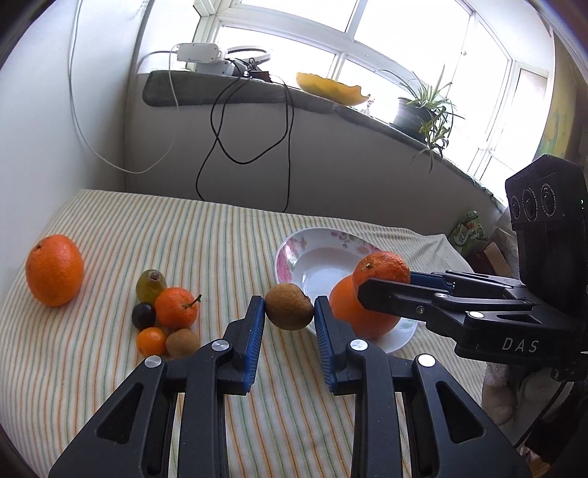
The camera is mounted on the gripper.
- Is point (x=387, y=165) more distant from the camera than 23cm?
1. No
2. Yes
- 2. Yes
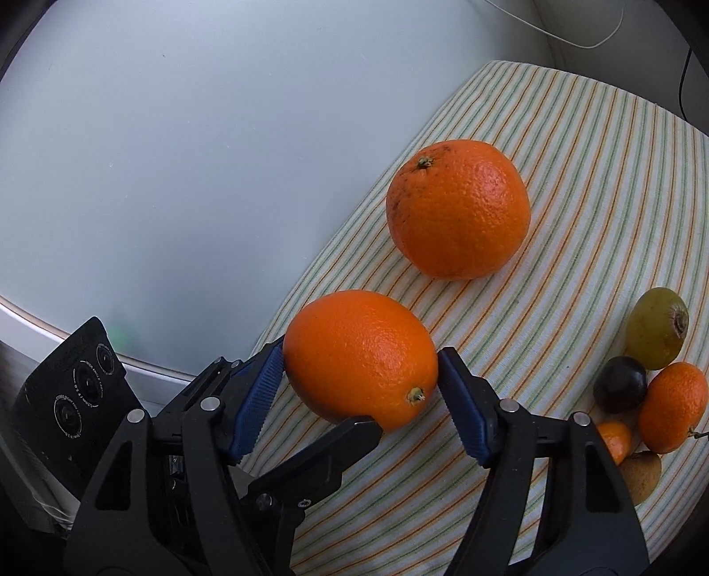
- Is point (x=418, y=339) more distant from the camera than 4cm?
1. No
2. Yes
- 2. Yes
